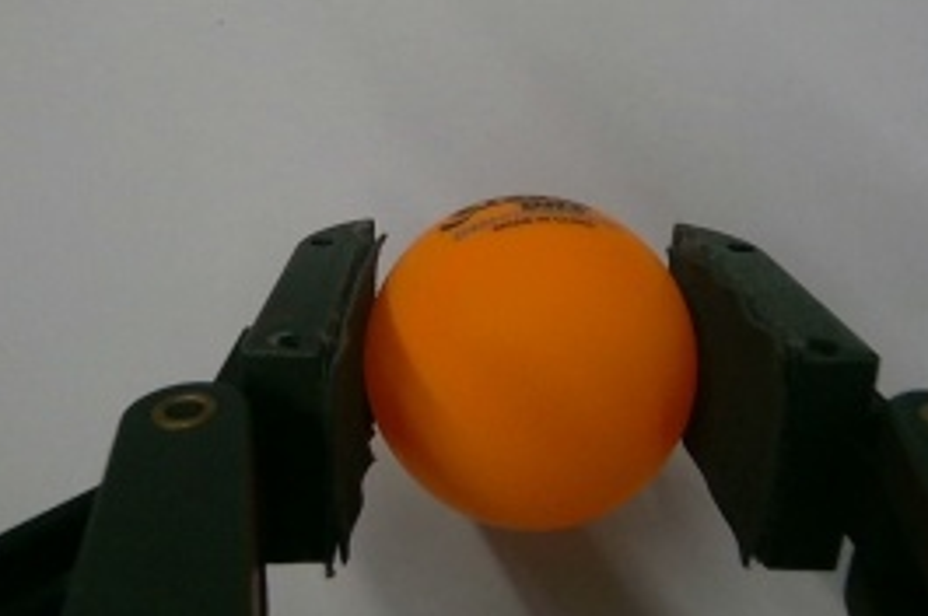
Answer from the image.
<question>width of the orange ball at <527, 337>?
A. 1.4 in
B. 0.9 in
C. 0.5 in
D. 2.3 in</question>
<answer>A. 1.4 in</answer>
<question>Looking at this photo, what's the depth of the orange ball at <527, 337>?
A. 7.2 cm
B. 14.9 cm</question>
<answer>A. 7.2 cm</answer>
